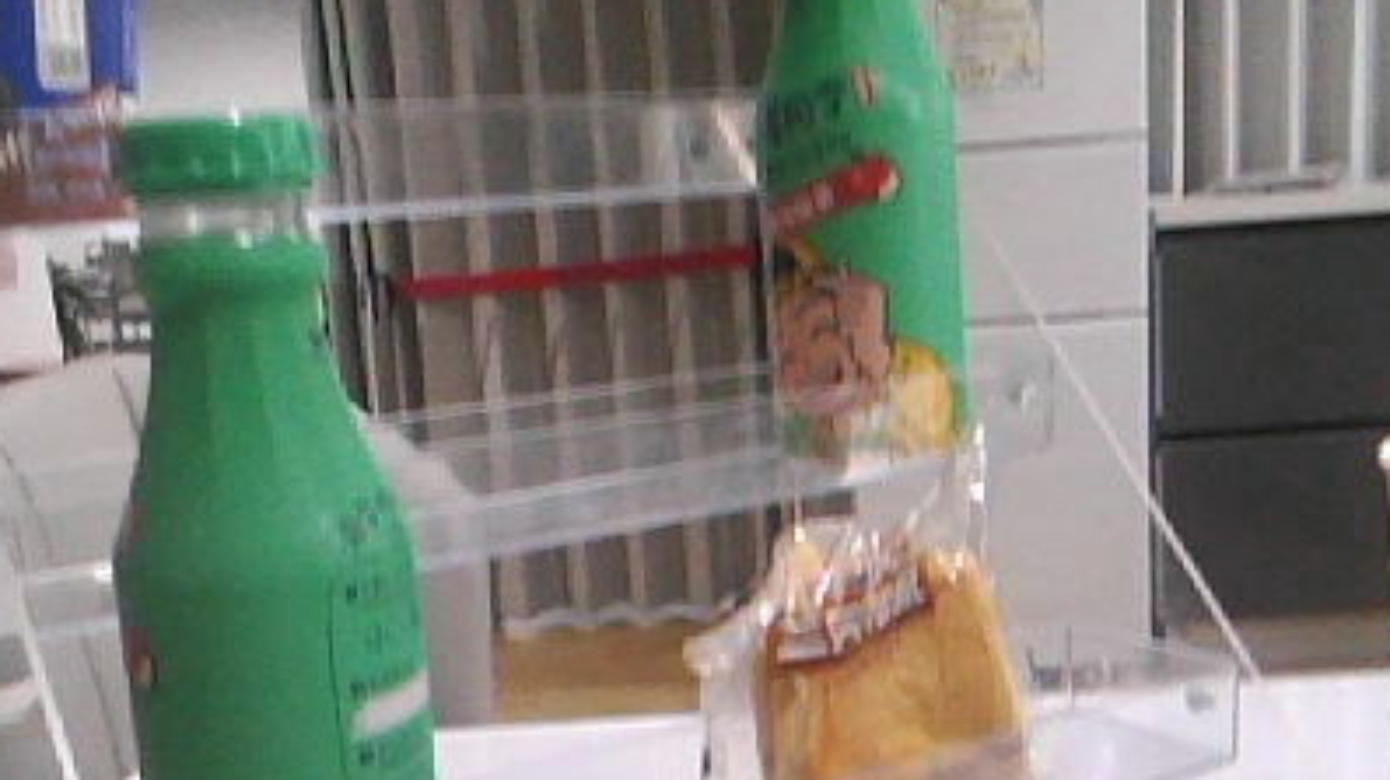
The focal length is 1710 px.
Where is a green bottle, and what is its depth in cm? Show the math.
Position in the image: (267, 582)
Edge pixels: (121, 600), (413, 563)
Size in the image = sqrt((413 - 121)**2 + (600 - 563)**2) = 294 px
Actual size ~ 6.2 cm
Distance from the camera = focal length * actual size / size in the image = 1710 * 6.2 / 294 = 36.1 cm
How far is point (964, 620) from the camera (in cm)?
49.0
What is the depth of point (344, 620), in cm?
37.1
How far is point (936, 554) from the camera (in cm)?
48.6
